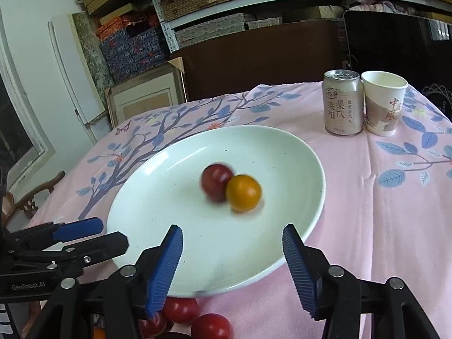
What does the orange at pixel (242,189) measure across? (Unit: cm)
3.6 cm

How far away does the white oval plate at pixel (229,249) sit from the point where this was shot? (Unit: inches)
7.8 in

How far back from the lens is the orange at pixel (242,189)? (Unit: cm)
21.2 cm

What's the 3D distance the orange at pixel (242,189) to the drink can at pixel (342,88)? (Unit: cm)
19.6 cm

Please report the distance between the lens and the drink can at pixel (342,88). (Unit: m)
0.253 m

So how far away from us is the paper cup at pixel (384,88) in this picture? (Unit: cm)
21.7 cm

